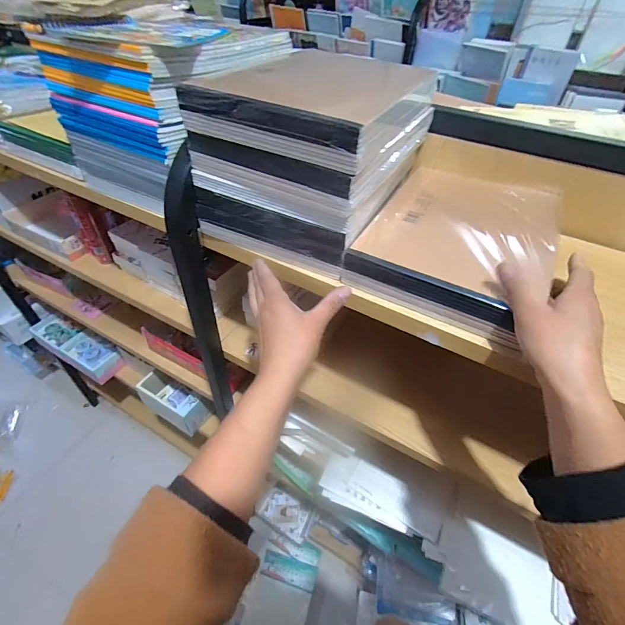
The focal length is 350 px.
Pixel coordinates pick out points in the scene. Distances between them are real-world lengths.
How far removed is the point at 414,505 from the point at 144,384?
778mm

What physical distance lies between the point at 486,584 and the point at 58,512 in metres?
1.391

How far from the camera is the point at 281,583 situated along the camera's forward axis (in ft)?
3.652

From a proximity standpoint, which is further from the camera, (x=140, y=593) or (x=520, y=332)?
(x=520, y=332)

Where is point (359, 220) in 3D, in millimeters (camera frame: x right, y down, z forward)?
(53, -105, 398)

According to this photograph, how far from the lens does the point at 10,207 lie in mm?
825

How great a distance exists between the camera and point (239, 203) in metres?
0.415

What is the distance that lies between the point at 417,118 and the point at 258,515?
3.920ft

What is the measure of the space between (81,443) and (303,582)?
3.178 feet

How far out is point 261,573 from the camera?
1115 millimetres

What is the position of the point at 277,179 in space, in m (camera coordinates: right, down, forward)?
(-0.037, -0.142, 0.375)

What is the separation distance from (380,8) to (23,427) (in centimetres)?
231.6

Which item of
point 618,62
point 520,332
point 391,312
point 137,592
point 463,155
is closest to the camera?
point 137,592

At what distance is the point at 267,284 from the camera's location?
1.273 ft

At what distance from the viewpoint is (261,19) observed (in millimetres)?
1817

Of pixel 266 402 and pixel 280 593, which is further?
pixel 280 593

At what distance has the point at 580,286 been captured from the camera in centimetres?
31.5

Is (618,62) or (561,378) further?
(618,62)

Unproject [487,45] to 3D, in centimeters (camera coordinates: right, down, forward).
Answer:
(67.6, -102.9, 135.3)

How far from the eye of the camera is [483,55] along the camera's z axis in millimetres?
1385

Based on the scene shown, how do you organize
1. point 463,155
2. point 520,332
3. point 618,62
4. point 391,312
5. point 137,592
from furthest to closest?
point 618,62 > point 463,155 > point 391,312 > point 520,332 > point 137,592

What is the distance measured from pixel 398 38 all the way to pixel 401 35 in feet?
0.050

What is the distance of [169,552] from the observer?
25.3cm
